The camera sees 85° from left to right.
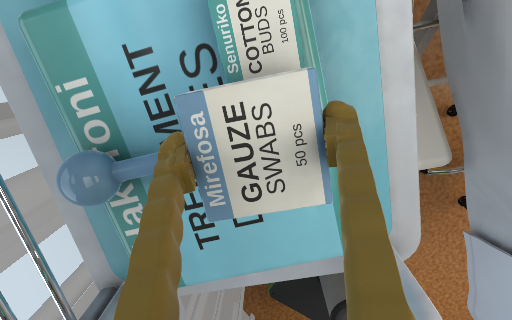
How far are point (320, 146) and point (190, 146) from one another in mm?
70

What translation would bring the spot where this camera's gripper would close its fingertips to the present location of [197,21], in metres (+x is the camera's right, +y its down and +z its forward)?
(-0.047, -0.096, 0.050)

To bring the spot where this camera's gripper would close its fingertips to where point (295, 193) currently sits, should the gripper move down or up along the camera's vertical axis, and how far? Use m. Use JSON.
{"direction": "down", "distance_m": 0.034}

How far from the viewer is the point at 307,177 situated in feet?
0.506

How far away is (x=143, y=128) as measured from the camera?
0.828 feet

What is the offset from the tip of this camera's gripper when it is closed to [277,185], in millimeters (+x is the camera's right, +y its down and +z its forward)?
(11, 29, -16)

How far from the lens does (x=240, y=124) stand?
0.147m

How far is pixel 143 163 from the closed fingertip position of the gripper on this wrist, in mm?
115

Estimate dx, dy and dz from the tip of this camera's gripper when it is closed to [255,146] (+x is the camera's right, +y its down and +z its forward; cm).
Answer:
(-0.1, 0.8, -2.3)

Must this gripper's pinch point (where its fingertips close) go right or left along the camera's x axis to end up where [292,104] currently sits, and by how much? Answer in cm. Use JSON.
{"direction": "right", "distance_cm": 1.8}

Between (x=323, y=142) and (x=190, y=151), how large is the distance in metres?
0.072

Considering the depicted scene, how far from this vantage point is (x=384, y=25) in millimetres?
275

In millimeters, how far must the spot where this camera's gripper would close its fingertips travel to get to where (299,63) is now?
59

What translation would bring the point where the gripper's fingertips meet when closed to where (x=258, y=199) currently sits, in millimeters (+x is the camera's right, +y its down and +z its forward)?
(1, 37, -13)

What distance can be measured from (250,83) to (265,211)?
72 mm

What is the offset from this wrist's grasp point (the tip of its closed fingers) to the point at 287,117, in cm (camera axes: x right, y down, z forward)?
(1.6, -0.7, -2.8)

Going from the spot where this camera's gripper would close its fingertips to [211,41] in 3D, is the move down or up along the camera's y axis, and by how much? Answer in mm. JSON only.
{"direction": "up", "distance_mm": 81}

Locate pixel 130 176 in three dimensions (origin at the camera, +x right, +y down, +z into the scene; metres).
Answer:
(-0.107, 0.014, 0.238)

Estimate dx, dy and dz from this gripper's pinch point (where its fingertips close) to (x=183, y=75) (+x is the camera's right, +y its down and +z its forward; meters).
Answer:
(-0.062, -0.057, 0.064)

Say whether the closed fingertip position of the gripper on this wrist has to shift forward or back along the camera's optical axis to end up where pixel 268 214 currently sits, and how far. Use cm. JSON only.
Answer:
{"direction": "forward", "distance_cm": 10.2}
